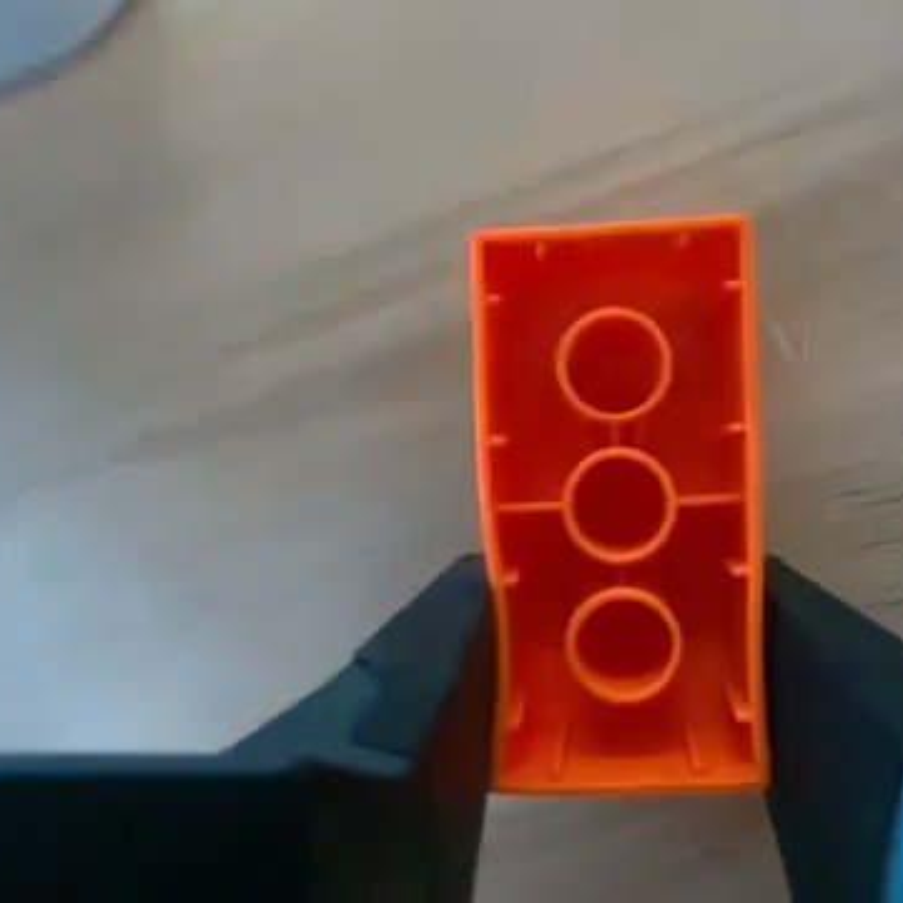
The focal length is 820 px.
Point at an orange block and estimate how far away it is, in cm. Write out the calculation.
Pixel: (615, 304)
Edge pixels: (610, 225), (630, 791)
Apparent size = sqrt((630 - 610)^2 + (791 - 225)^2) = 566 px
True size ≈ 6.4 cm
Distance = focal length * true size / apparent size = 820 * 6.4 / 566 = 9.3 cm
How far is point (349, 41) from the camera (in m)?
0.12
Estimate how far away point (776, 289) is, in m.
0.11
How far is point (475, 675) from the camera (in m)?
0.08
